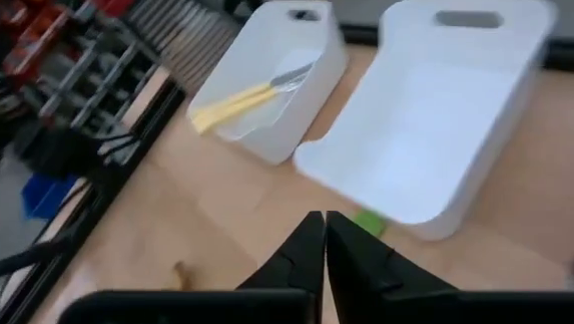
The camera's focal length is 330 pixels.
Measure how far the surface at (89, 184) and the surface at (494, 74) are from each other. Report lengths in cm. roughly 67.3 cm
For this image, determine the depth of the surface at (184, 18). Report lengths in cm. roughly 47.3 cm
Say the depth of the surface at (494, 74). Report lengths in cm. roughly 30.9 cm
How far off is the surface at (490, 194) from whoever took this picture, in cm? roughly 27.0 cm
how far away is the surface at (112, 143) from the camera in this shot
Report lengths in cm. roughly 61.5 cm
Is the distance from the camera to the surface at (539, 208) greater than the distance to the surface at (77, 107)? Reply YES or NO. NO
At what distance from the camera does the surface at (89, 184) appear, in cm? roughly 62.6 cm
